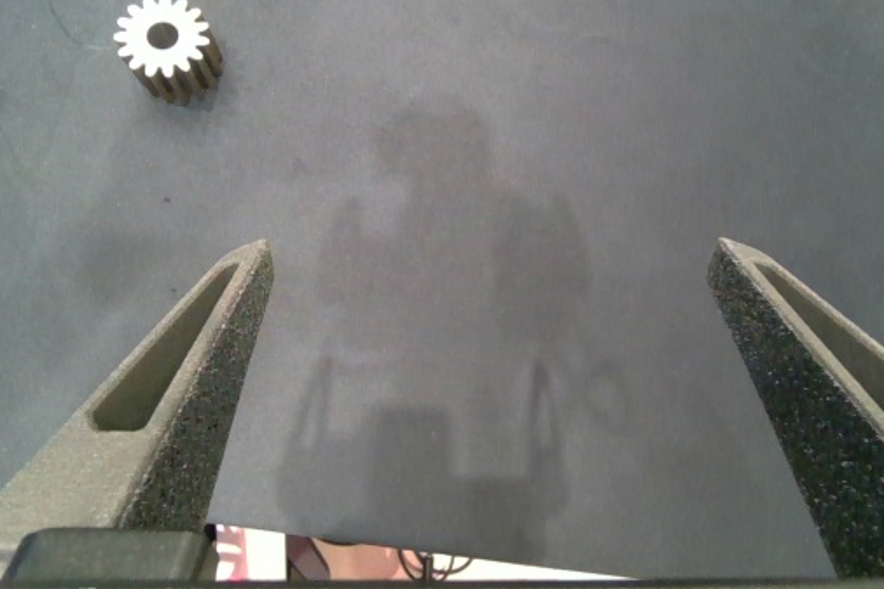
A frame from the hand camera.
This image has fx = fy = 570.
A grasp on the gear requires a jaw opening of about 1.6 inches.
